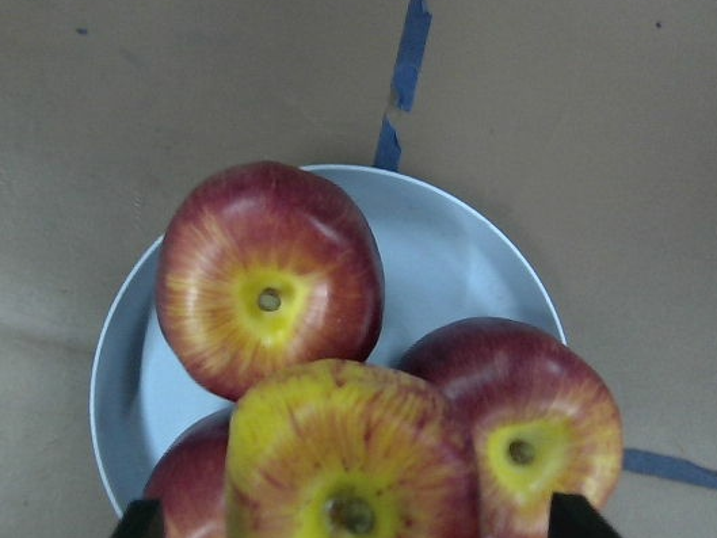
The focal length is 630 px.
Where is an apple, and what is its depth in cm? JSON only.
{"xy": [343, 487], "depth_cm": 12.9}
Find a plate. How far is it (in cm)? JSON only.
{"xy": [452, 241], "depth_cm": 23.9}
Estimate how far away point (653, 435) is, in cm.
25.6
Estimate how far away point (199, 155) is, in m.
0.245
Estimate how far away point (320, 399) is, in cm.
13.0
